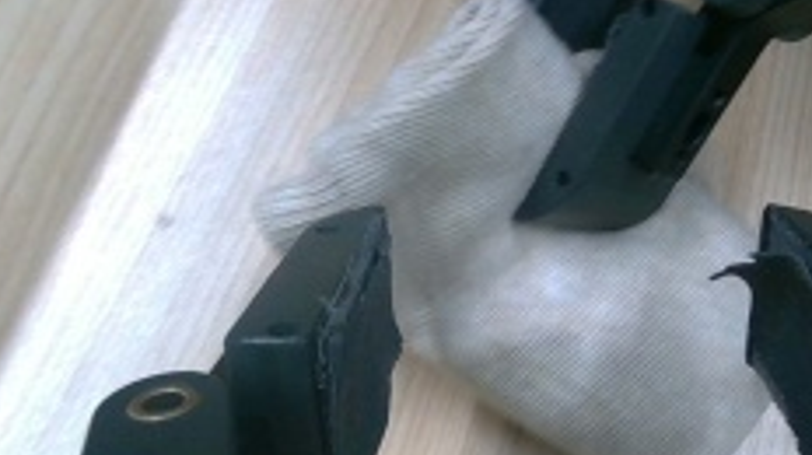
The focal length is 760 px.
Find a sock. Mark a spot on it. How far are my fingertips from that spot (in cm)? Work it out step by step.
Where the fingertips would meet: at (583, 327), depth ≈ 11.4 cm
Sock: at (565, 320), depth ≈ 12.0 cm
Ahead = object depth − fingertip depth = 12.0 − 11.4 = 0.6 cm
Right of the fingertips ≈ -0.2 cm
Down from the fingertips ≈ -0.1 cm
Distance = √(ahead² + right² + down²) = √(0.6² + (-0.2)² + (-0.1)²) = 0.6 cm
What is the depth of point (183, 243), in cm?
14.4
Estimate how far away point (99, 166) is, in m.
0.147
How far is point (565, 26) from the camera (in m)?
0.118
